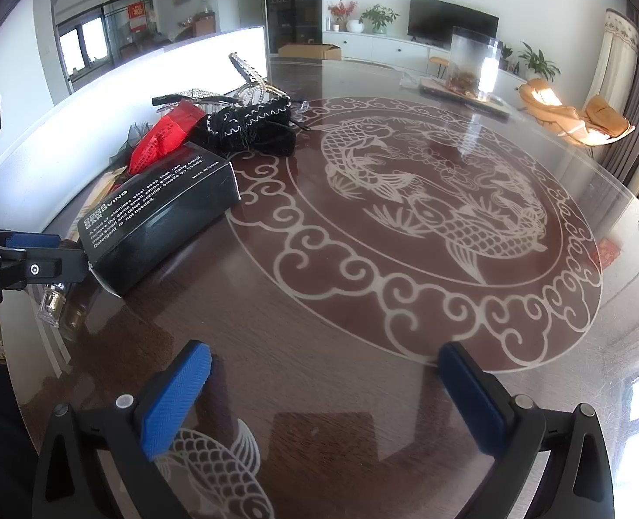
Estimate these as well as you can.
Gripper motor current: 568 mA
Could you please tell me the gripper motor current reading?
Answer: It is 568 mA.
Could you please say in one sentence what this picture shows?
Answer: The picture shows a gripper's open fingers over a shiny brown table decorated with fish designs, with a black box and some other items on it.
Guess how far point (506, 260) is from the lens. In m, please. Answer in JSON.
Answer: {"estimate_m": 0.145}
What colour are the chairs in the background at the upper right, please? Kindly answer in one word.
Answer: Orange
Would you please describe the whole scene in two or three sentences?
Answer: A glossy brown table with a round, ornate fish pattern fills most of the view, and dark gripper fingers with blue pads reach in from the bottom. On the left of the table are a black box with white text, a red item and a bundle of black and white things. Behind it is a bright room with a television on a white cabinet, some plants and a curtain.
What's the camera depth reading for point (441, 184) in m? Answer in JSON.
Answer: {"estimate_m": 0.190}
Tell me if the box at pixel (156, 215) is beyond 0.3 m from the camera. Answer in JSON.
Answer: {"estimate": false}
